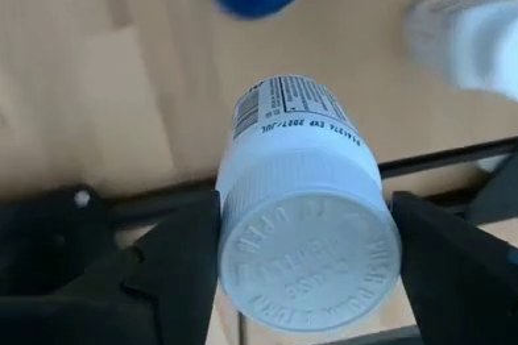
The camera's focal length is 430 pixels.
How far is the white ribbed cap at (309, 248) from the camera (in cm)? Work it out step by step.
Physical span ≈ 4.5 cm
Edge pixels: (309, 150), (309, 331)
Span in the image = 331 - 150 = 181 px
Depth = focal length * physical span / span in the image = 430 * 4.5 / 181 = 10.7 cm
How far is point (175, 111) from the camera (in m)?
0.298
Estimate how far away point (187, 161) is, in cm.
31.2
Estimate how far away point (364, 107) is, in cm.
26.1
